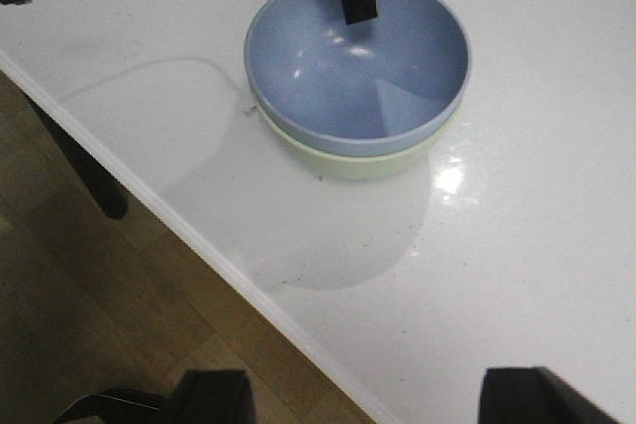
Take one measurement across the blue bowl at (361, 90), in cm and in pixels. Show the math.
Physical size ~ 12.8 cm
Opposite edges: (249, 78), (467, 78)
Apparent size = 467 - 249 = 218 px
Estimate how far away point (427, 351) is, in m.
0.335
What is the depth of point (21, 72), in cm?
41.0
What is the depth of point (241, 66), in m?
0.420
